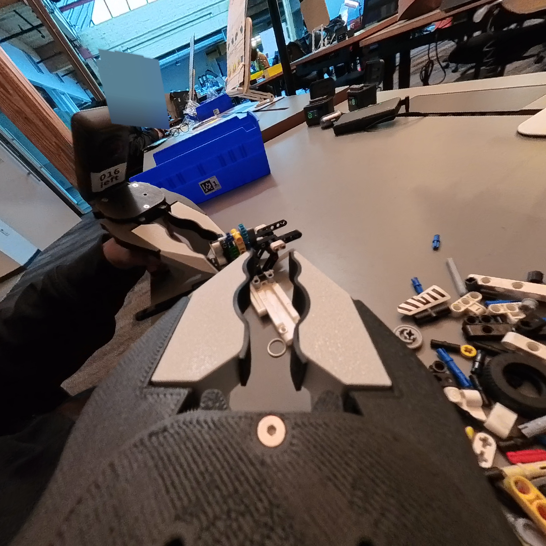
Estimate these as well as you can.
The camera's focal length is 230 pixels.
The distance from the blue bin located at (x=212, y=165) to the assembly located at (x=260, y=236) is 297 millimetres.
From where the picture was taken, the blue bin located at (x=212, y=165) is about 465 millimetres away.
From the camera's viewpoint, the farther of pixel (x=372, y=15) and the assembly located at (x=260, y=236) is pixel (x=372, y=15).
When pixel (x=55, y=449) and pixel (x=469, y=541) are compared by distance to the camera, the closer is pixel (x=469, y=541).
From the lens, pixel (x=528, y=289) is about 149 millimetres away.
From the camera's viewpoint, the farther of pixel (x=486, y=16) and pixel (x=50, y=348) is pixel (x=486, y=16).
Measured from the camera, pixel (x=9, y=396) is 269 millimetres away.
